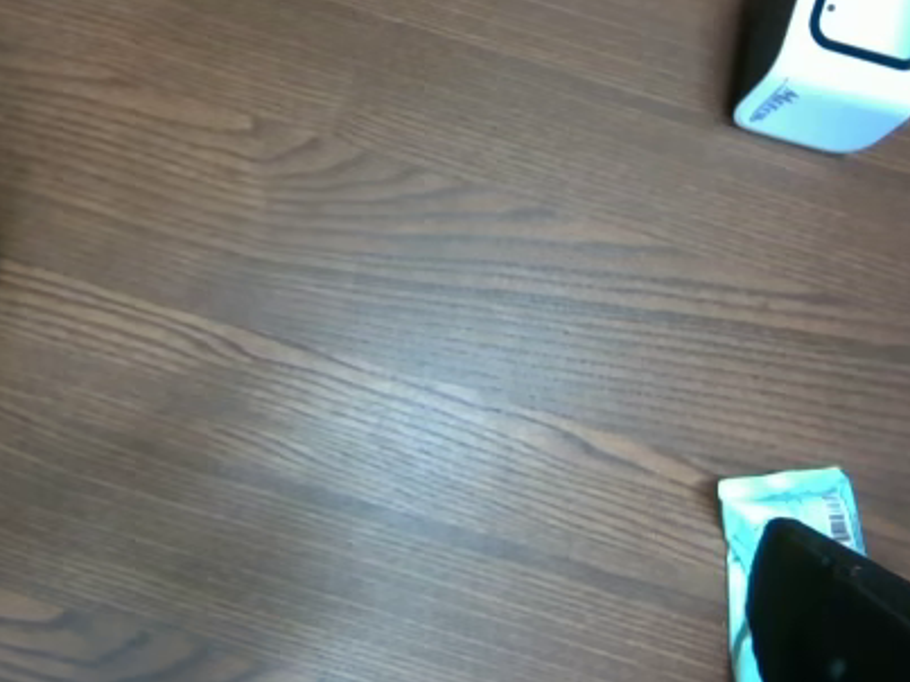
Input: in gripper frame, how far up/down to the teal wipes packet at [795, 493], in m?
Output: Go 0.204 metres down.
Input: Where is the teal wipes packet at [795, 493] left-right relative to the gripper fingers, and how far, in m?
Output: 0.247 metres to the right, roughly.
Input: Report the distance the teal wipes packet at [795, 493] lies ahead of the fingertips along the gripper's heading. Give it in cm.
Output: 24.9 centimetres.
